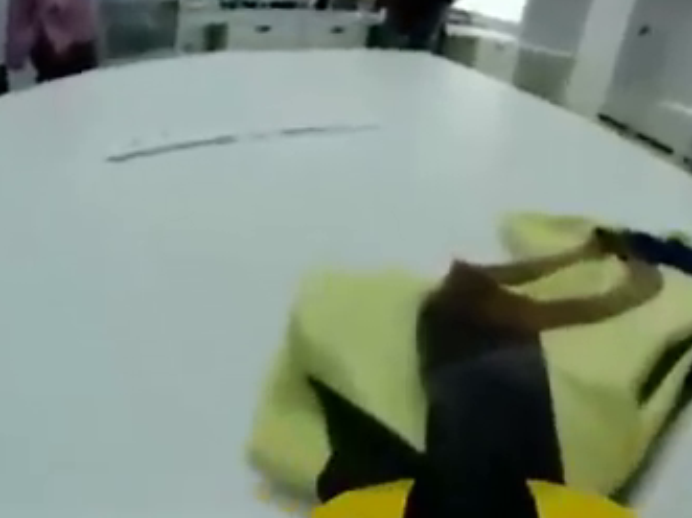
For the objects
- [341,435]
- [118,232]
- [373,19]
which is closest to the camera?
[341,435]

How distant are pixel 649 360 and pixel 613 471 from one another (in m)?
0.049

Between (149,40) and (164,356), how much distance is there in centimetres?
222.5

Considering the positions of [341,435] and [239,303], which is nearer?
[341,435]

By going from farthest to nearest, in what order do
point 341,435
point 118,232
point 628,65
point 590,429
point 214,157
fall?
point 628,65
point 214,157
point 118,232
point 341,435
point 590,429

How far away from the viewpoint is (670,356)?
13.9 centimetres

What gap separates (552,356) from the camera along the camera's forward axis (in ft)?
0.461

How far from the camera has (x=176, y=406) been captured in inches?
6.47

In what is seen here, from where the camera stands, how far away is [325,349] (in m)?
0.163

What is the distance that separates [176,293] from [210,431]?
0.089 m

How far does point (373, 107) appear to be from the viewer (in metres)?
0.534

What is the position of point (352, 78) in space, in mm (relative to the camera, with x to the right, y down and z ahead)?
(-3, -294, 689)

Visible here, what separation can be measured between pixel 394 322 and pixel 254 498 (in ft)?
0.280

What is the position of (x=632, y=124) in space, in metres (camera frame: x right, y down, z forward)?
(2.988, -1.568, 3.938)

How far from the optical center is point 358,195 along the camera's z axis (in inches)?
12.73

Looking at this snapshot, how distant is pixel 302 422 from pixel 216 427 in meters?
0.036

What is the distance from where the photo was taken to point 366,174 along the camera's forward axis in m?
0.357

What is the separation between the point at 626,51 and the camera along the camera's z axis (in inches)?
147.95

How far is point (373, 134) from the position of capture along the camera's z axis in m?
0.444

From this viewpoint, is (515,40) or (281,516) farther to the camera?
(515,40)

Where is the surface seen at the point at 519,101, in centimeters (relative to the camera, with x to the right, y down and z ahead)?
(28.3, -27.9, 69.1)

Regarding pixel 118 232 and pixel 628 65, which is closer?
pixel 118 232

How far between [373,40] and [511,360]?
2.539 meters
